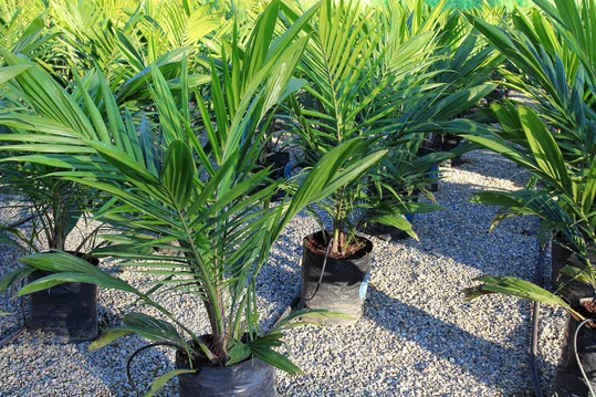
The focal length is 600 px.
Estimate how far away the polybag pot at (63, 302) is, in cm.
215.6
